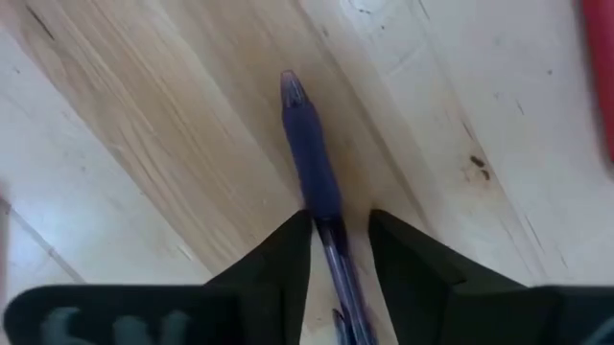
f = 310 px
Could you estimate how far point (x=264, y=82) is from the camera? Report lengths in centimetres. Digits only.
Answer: 9.6
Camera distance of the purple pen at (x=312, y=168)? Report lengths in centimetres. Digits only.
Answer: 9.9
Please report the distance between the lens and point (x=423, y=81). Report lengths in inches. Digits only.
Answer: 3.8
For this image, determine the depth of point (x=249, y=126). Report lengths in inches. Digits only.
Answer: 3.9
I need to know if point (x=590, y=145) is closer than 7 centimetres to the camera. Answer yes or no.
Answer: no
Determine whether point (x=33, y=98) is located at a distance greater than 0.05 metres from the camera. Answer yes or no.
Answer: yes
